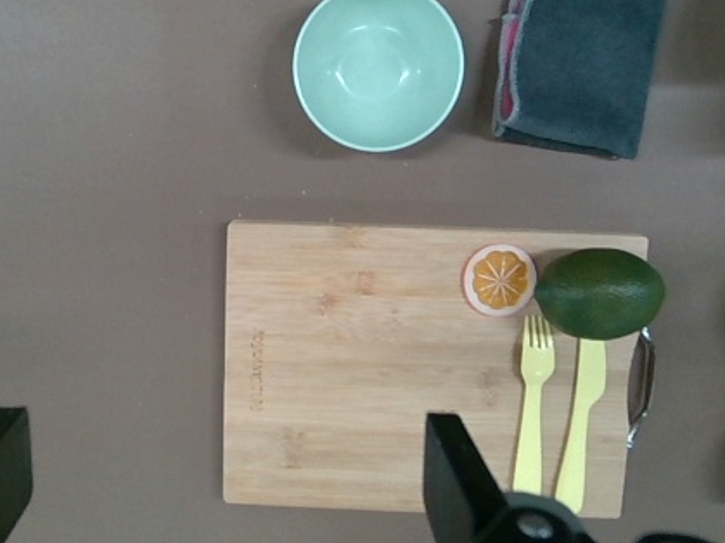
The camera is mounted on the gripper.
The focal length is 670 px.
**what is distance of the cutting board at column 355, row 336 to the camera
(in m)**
The cutting board at column 355, row 336 sits about 0.534 metres away.

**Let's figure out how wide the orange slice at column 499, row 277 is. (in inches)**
2.2 inches

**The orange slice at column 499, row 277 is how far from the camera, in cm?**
That's 52.0 centimetres.

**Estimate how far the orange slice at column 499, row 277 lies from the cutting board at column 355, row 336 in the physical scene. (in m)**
approx 0.121 metres

